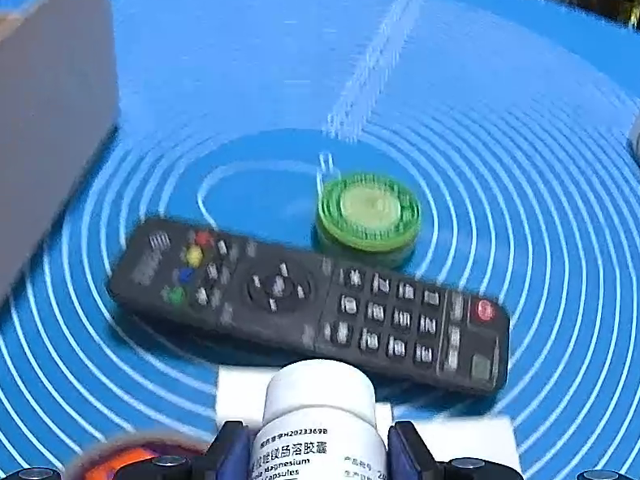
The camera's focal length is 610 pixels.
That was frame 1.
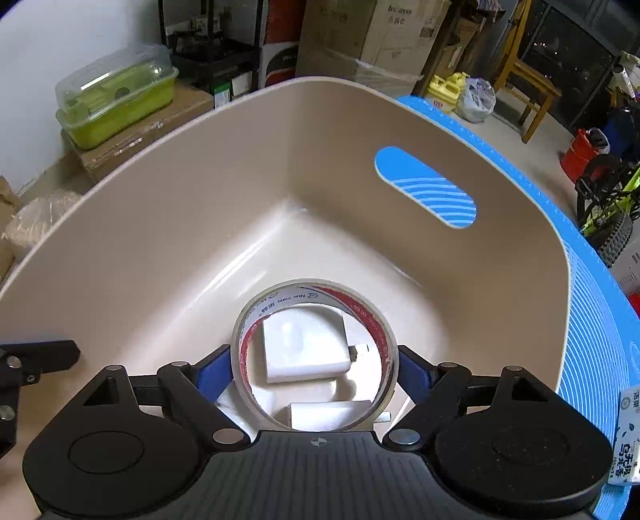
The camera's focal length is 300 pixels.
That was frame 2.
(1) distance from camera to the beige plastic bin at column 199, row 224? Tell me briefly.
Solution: The depth is 17.3 centimetres.
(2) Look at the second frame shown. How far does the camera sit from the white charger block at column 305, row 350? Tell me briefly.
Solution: Its depth is about 17.3 centimetres.
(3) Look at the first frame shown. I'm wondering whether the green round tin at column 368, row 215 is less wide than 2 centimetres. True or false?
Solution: false
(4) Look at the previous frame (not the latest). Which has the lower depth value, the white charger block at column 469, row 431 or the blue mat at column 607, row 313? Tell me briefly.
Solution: The white charger block is nearer.
